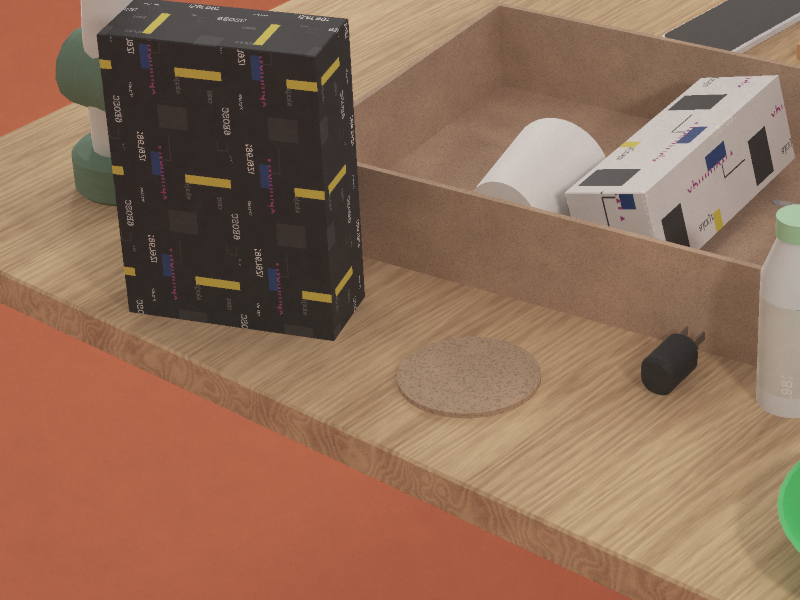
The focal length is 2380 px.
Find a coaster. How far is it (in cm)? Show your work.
Location: (469, 377)
Endpoints: (397, 377), (540, 377)
Apparent size = 540 − 397 = 143 px
Real size ≈ 9.6 cm
Depth = focal length × real size / apparent size = 2380 × 9.6 / 143 = 159.8 cm
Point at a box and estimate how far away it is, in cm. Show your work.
Location: (691, 163)
Endpoints: (652, 119), (733, 216)
Apparent size = √((733 − 652)² + (216 − 119)²) = 126 px
Real size ≈ 9.6 cm
Depth = focal length × real size / apparent size = 2380 × 9.6 / 126 = 181.3 cm
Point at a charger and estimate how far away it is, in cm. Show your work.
Location: (670, 362)
Endpoints: (660, 344), (689, 373)
Apparent size = √((689 − 660)² + (373 − 344)²) = 41 px
Real size ≈ 2.8 cm
Depth = focal length × real size / apparent size = 2380 × 2.8 / 41 = 162.5 cm
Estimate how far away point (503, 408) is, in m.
1.558
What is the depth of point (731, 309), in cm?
158.5
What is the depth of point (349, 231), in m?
1.647
